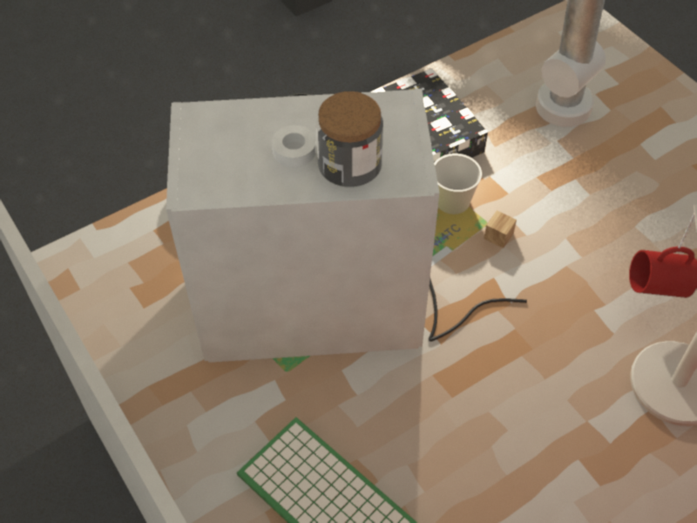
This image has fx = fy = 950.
Give me the depth of the jar at (349, 139). Measure in cm. Tell me briefly.
121 centimeters, roughly.

Give me the depth of the surface at (348, 281). Measure in cm. Tell me briefly.
143 centimeters, roughly.

Give me the depth of the surface at (297, 247). Measure in cm. Tell me briefly.
135 centimeters, roughly.

Give me the depth of the mug at (664, 272). Measure in cm. Tell me briefly.
153 centimeters, roughly.

Give me the depth of the block at (500, 228). Measure in cm. Tell me briefly.
170 centimeters, roughly.

